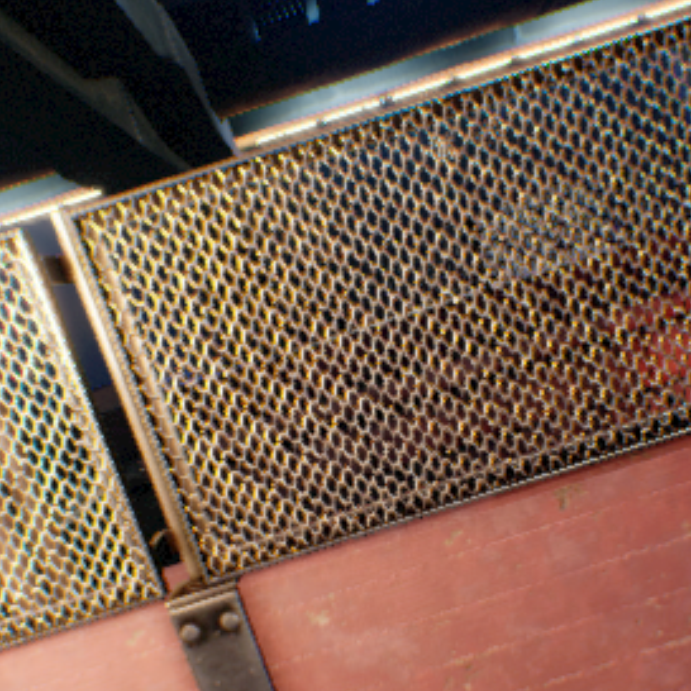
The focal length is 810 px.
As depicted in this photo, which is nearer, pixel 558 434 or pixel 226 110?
pixel 558 434

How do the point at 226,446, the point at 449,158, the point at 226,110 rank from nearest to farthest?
the point at 226,446 < the point at 226,110 < the point at 449,158

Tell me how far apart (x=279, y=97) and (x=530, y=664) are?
24.8 metres

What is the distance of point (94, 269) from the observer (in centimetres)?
244

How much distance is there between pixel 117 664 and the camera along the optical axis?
2711 mm

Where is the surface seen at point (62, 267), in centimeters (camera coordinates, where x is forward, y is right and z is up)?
(265, -88, 22)

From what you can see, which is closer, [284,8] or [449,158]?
[284,8]

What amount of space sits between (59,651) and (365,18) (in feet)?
78.6

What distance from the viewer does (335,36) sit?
963 inches

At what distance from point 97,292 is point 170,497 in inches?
27.7

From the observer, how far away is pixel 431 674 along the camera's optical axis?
2.72 metres

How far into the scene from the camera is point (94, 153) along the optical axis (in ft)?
63.4

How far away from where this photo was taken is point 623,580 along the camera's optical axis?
270cm

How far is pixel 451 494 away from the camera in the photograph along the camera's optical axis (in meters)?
2.50

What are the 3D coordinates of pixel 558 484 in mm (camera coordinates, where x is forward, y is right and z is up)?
(2690, 729, -489)

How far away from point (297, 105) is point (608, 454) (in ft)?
94.5

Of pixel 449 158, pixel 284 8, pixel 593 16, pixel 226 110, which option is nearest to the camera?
pixel 284 8

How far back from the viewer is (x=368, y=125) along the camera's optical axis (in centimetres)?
245

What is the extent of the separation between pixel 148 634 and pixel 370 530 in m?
0.90

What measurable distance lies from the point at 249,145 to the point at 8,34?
19.2 meters

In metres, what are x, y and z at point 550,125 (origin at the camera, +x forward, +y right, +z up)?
(45.44, 11.19, 11.46)

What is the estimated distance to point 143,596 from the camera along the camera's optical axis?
253cm
